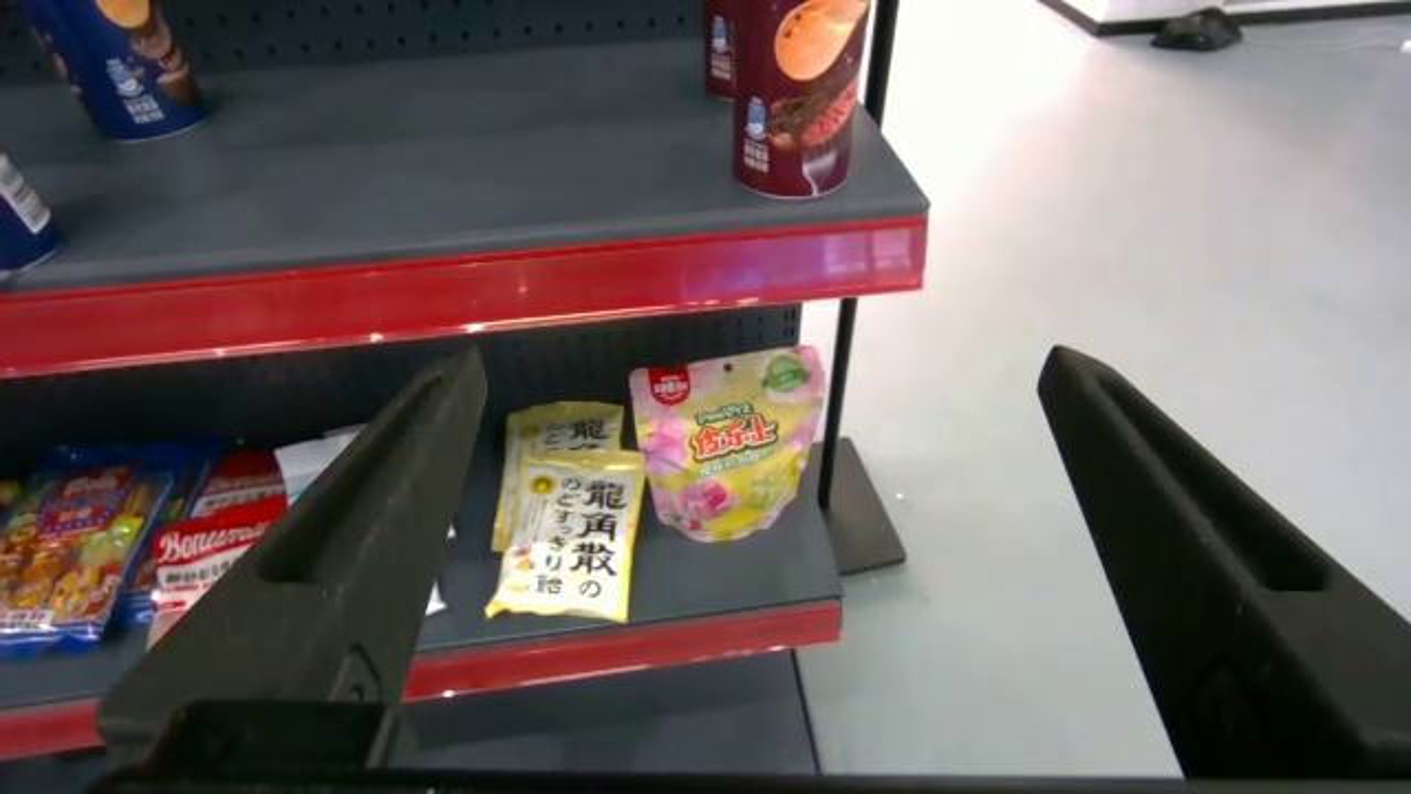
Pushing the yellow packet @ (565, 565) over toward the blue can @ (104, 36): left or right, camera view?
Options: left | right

left

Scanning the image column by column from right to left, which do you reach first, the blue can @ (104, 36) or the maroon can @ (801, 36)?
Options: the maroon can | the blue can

the maroon can

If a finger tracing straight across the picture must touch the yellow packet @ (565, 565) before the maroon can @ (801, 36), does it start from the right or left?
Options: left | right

left

